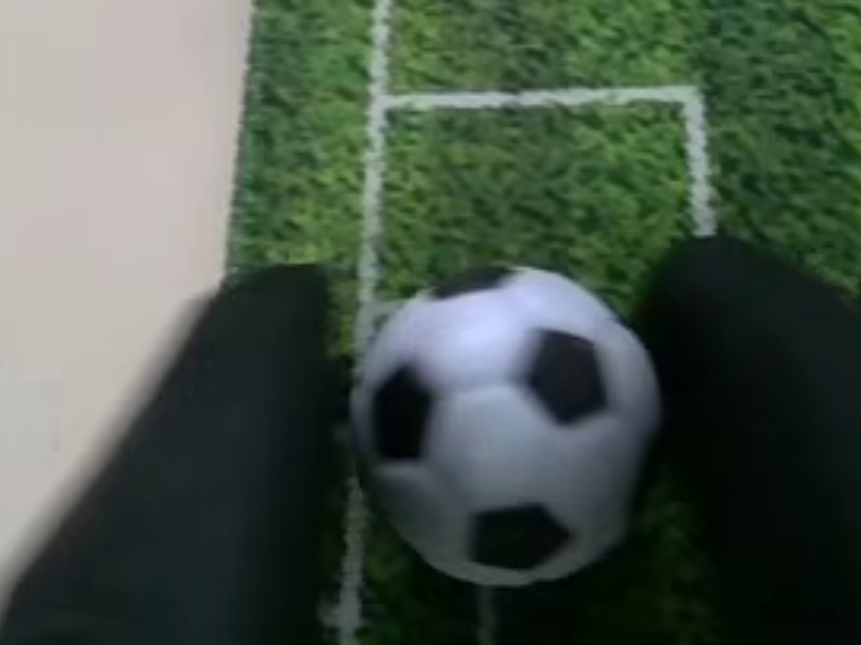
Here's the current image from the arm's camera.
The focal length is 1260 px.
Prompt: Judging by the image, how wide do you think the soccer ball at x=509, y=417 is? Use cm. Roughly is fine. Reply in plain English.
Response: The estimated width of the soccer ball at x=509, y=417 is 2 cm.

